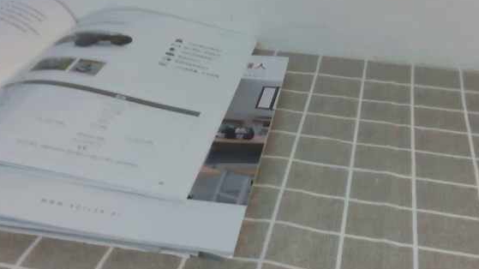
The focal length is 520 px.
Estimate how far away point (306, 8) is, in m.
0.53
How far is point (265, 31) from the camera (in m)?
0.55
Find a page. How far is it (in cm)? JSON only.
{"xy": [119, 109], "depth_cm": 42.7}
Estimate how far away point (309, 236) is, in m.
0.34
